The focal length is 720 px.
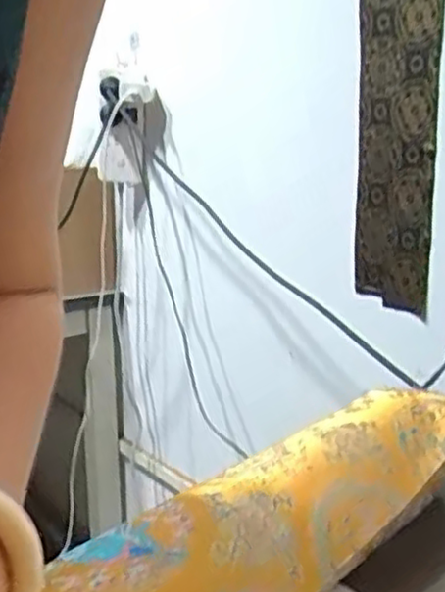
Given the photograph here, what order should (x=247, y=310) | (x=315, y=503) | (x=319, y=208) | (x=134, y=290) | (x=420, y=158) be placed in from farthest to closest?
(x=134, y=290), (x=247, y=310), (x=319, y=208), (x=420, y=158), (x=315, y=503)

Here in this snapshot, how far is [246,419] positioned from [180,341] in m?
0.197

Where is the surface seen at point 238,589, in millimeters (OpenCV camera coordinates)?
(8, 154, 366)

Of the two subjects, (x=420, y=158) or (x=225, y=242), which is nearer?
(x=420, y=158)

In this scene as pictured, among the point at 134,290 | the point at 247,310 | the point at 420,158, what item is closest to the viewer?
the point at 420,158

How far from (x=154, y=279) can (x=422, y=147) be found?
57.2 cm

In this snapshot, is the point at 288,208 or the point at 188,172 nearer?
the point at 288,208

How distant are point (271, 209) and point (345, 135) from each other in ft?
0.505

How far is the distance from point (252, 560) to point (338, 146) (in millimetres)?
586

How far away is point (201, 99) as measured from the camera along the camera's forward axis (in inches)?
41.49

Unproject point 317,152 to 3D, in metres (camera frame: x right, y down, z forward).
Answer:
(0.116, -0.177, 0.889)

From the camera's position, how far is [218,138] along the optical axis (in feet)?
3.385

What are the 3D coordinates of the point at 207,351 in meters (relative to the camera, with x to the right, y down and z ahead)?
(-0.023, 0.086, 1.101)

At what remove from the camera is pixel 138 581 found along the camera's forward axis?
348 mm

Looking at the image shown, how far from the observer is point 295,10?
907 mm

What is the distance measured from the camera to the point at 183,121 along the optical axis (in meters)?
1.086

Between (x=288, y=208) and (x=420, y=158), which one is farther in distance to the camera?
(x=288, y=208)

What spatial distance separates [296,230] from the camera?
0.917m

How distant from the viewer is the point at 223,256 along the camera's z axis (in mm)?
1059

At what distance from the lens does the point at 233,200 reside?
1017 mm

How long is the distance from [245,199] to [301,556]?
0.660 metres

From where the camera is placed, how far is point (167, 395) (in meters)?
1.220

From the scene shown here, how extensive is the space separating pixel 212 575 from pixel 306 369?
22.86 inches
